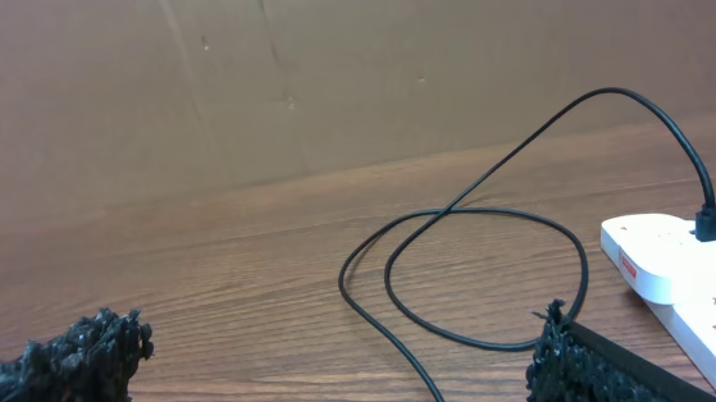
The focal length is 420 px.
**If the hand keeps moving straight where it points, how far until the fingertips are level with the connector seen at (711, 214), in inches? Round it.**
6

**Would a move to the left bring the gripper in line with the connector seen at (711, 214)? True or false?**
False.

